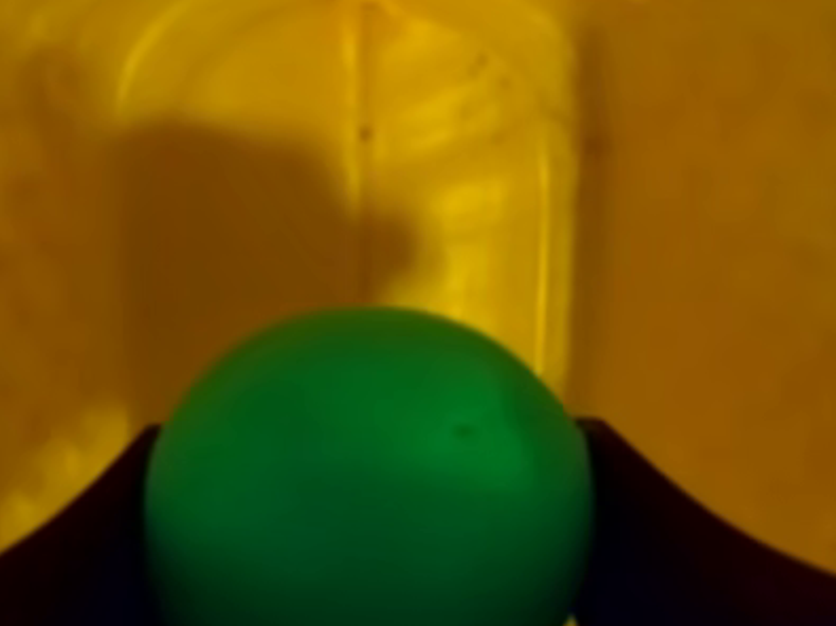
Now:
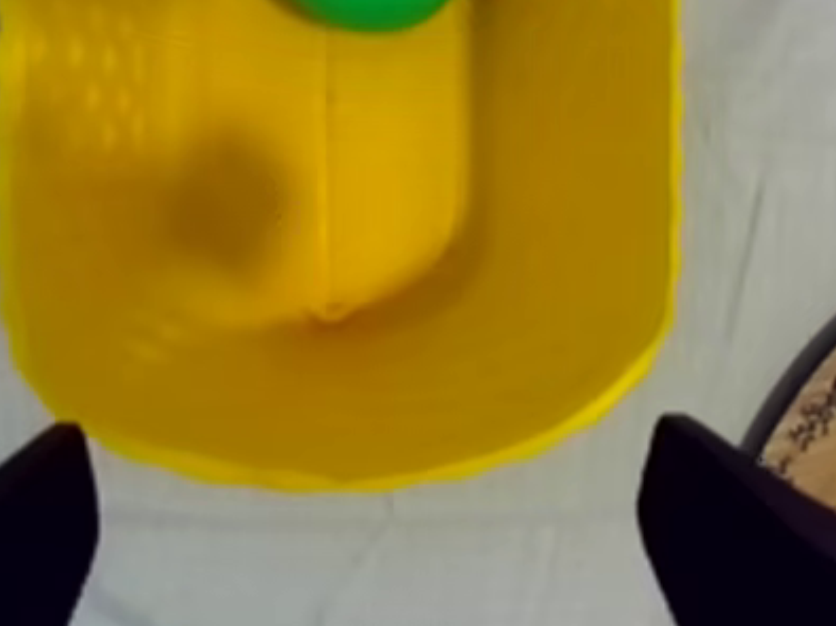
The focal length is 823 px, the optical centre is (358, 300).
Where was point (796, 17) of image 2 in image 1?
out of view
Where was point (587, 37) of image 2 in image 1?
[789, 304]
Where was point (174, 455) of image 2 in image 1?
out of view
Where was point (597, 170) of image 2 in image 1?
[776, 501]
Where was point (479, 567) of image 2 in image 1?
out of view
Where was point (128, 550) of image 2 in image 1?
out of view
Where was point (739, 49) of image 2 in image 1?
out of view
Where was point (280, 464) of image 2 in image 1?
out of view
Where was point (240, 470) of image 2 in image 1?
out of view
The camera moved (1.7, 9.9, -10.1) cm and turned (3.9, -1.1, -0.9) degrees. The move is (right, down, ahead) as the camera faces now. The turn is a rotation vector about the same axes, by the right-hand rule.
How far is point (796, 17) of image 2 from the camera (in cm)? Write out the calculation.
Match in image 1: out of view, so can't triangulate
Depth by eye ~ 32.4 cm
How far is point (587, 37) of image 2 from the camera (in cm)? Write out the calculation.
Match in image 1: (789, 304)
Lens distortion: too large to triangulate
Depth by eye ~ 25.1 cm
